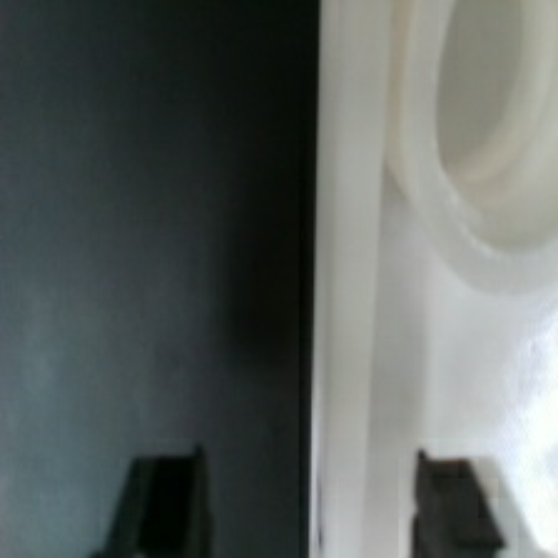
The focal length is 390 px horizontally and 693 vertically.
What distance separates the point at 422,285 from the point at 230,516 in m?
0.059

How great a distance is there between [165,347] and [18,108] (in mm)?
42

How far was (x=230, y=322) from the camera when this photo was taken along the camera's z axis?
0.305 ft

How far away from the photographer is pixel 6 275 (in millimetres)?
92

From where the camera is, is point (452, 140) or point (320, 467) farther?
point (320, 467)

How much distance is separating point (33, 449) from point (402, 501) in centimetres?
9.5

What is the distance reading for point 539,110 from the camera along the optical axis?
0.242 ft

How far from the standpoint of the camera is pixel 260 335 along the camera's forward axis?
3.68 inches

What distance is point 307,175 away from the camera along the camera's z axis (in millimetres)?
85

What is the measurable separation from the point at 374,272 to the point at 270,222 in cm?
2.4

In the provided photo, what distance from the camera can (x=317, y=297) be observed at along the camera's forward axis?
0.091 metres

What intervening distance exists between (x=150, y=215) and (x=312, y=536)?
0.206 feet

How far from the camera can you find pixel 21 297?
93mm

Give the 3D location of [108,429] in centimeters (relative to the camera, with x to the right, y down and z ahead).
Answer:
(-4.4, 2.2, 10.0)

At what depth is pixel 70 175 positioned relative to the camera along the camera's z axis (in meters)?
0.087

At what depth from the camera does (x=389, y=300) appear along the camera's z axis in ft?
0.288

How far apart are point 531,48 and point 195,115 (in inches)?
2.64

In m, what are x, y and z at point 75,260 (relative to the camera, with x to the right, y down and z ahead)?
(-0.048, -0.002, 0.091)

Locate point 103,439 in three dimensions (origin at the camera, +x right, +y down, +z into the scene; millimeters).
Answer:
(-46, 24, 101)
